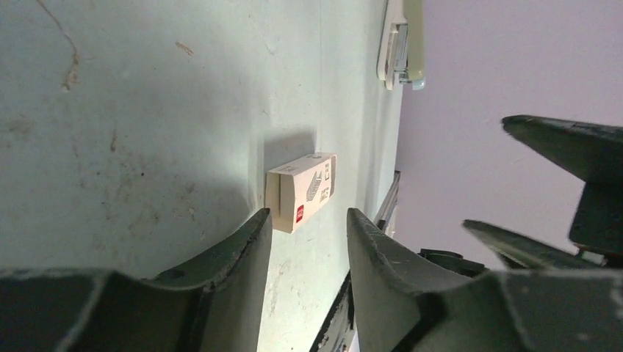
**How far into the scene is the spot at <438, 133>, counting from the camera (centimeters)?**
67.0

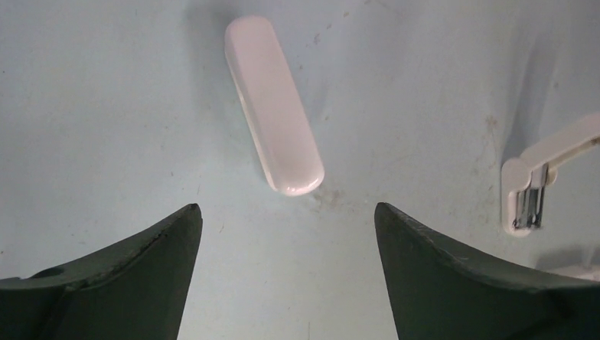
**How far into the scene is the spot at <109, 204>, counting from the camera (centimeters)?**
20.4

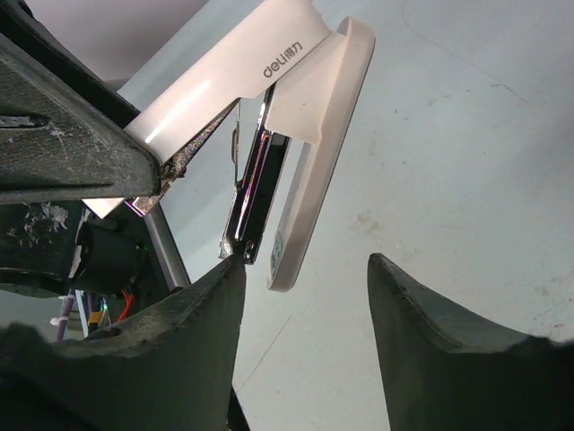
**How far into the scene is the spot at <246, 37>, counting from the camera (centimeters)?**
11.9

